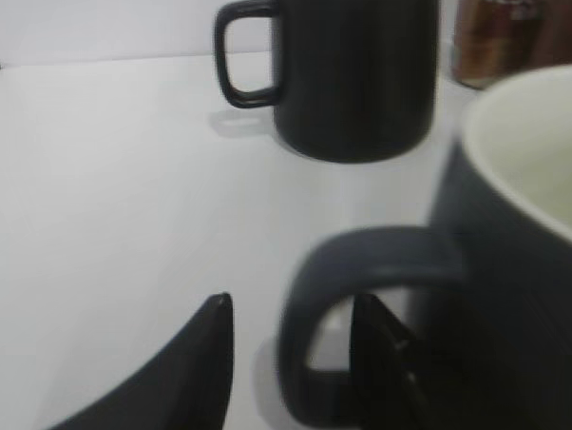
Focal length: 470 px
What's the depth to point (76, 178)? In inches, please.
Approx. 9.6 inches
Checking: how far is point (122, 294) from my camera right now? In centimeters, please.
Approx. 17.7 centimeters
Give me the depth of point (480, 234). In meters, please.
Approx. 0.085 meters
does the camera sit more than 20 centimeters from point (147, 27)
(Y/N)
Y
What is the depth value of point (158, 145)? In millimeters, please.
Approx. 268 millimeters
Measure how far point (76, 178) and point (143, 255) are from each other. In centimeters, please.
Approx. 8.1 centimeters
